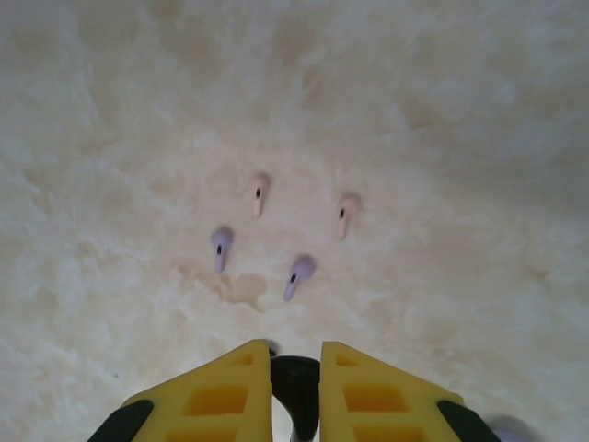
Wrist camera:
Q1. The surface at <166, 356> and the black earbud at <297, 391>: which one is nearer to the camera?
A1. The black earbud at <297, 391>.

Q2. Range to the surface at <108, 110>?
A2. Around 33.4cm.

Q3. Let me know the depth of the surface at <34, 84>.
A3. Around 35.2cm.

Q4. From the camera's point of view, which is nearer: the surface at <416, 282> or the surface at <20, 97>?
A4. The surface at <416, 282>.

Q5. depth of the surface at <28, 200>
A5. Around 33.3cm.

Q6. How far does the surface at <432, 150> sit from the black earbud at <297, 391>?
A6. Around 24.1cm.

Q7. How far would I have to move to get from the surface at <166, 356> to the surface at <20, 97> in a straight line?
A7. Around 29.2cm.

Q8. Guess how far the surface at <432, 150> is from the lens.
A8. Around 28.2cm.

